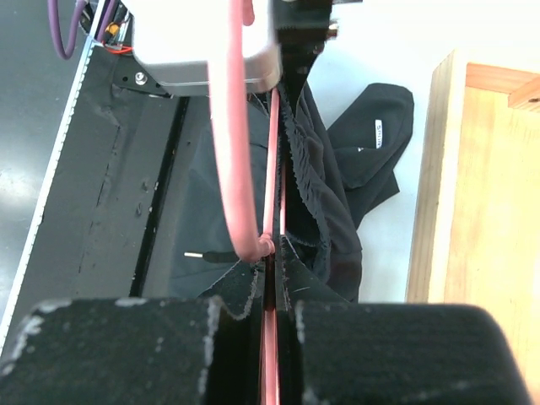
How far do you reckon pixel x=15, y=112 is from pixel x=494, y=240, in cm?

57.9 centimetres.

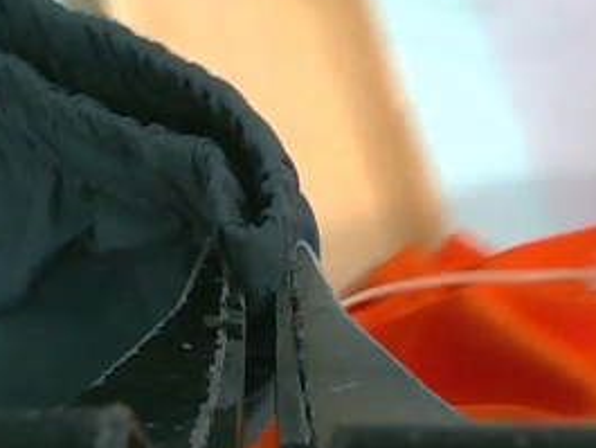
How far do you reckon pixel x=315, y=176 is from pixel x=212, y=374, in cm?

56.5 centimetres.

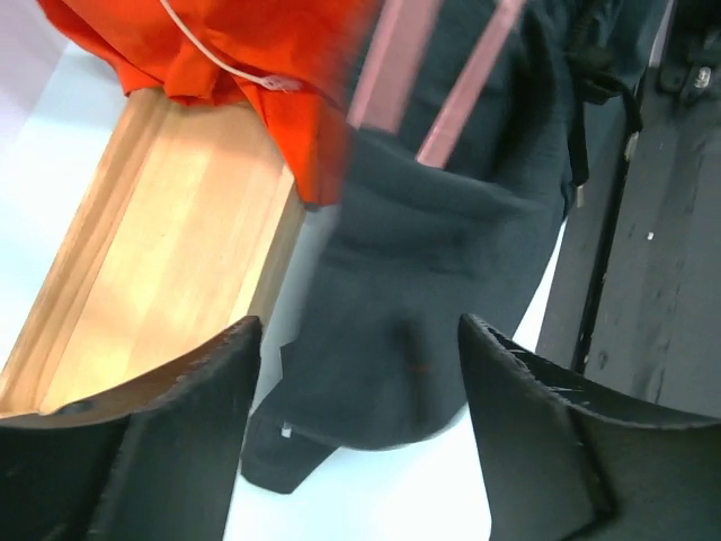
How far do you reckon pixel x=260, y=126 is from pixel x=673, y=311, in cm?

46.5 centimetres.

